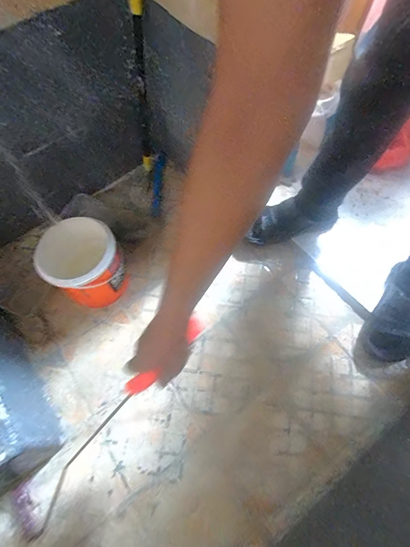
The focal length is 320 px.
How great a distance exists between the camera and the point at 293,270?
90.7 centimetres

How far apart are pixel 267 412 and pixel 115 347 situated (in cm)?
42.3

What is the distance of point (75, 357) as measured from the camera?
32.99 inches

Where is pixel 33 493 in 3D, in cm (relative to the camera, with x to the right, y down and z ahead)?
(-38.2, 48.7, 70.2)

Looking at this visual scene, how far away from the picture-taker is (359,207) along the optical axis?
0.986m

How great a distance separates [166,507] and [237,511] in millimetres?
154

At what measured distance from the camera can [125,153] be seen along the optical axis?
1.050 m

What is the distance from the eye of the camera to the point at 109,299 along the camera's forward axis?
885 millimetres

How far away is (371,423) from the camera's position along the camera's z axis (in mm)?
711

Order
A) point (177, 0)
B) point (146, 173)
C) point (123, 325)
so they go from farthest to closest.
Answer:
1. point (146, 173)
2. point (123, 325)
3. point (177, 0)

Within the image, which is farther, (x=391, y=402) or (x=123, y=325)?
(x=123, y=325)

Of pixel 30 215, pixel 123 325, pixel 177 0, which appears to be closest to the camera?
pixel 177 0

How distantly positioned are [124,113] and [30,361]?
750 mm

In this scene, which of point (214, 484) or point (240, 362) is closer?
point (214, 484)

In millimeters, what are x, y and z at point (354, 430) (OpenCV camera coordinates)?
(336, 354, 713)

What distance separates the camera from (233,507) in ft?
2.243

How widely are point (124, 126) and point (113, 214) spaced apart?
0.272 metres

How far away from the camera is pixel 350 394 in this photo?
764 mm

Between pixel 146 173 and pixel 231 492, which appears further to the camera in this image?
pixel 146 173

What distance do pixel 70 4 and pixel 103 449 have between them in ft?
3.289

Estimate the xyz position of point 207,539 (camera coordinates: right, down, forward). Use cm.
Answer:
(0.6, 55.1, 65.5)

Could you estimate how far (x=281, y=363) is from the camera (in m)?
0.817

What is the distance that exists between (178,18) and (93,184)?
0.543m
